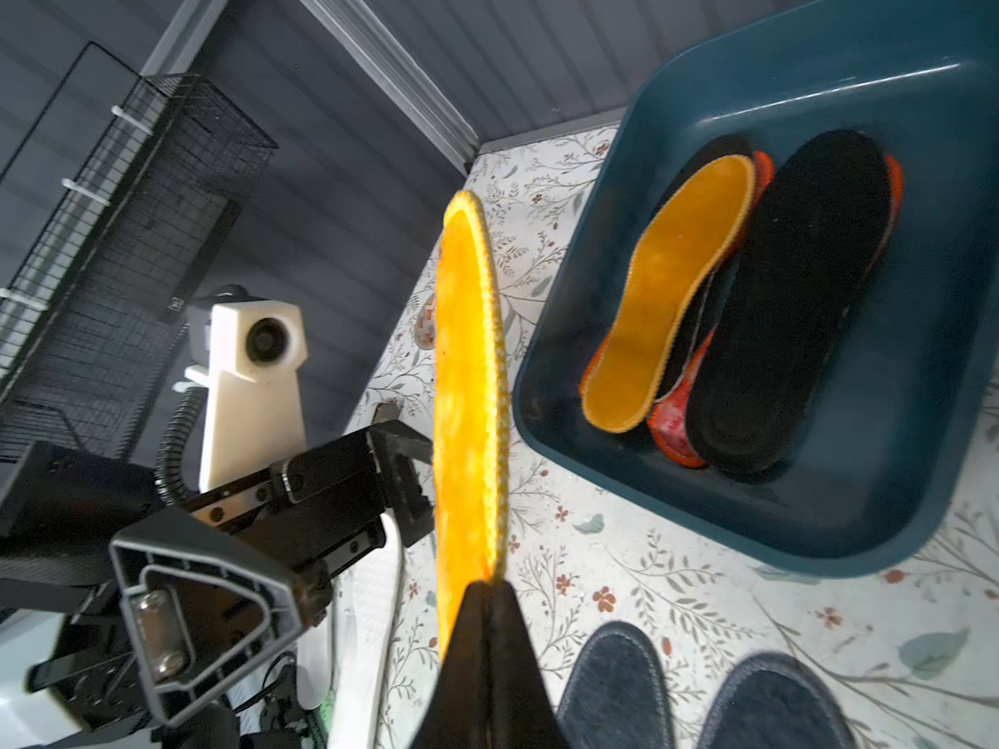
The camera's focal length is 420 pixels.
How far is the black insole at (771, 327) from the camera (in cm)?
26.6
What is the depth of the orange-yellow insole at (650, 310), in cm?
32.3
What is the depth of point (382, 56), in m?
0.626
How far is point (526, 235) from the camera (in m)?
0.531
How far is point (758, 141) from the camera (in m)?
0.354
